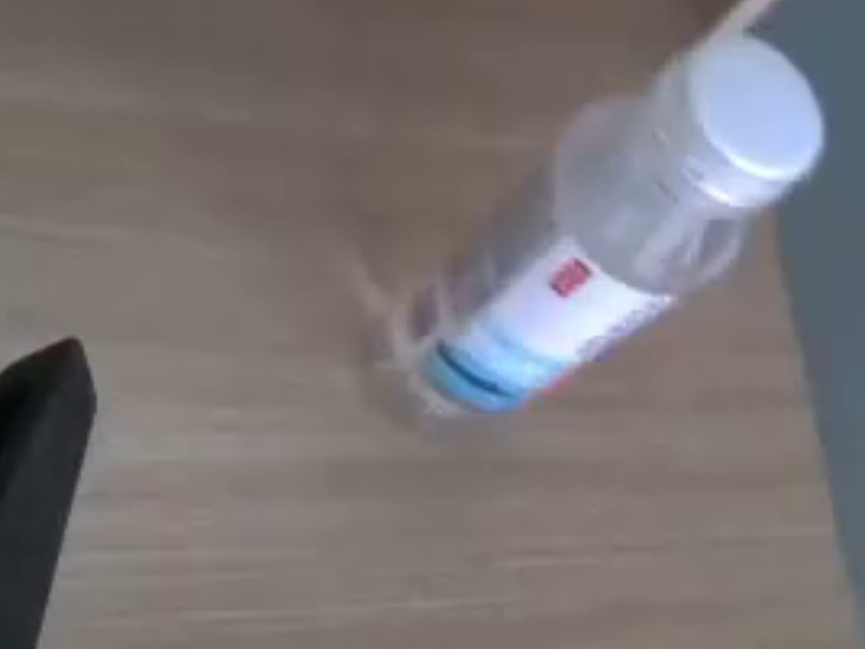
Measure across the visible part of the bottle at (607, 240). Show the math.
Actual size ~ 5.1 cm
Opposite edges: (552, 158), (656, 314)
Apparent size = sqrt((656 - 552)**2 + (314 - 158)**2) = 187 px
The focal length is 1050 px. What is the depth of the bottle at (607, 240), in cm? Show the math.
Depth = focal length * actual size / apparent size = 1050 * 5.1 / 187 = 28.6 cm
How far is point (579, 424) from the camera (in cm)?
44.9
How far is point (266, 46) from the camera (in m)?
0.446
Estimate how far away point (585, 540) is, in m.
0.432
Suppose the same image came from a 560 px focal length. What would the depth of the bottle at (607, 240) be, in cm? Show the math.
Depth = focal length * actual size / apparent size = 560 * 5.1 / 187 = 15.3 cm
